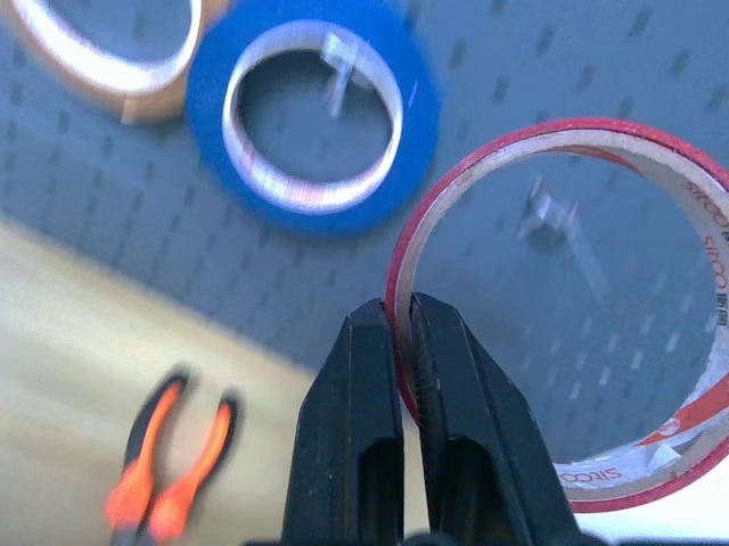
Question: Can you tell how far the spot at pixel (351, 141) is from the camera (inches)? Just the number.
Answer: 8

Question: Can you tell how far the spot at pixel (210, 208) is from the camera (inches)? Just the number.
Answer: 10

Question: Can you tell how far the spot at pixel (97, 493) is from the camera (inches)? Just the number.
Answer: 10

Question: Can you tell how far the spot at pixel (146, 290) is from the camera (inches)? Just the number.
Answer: 12

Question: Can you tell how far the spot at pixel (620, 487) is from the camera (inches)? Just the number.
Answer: 4

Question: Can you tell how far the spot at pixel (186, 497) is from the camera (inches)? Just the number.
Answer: 10

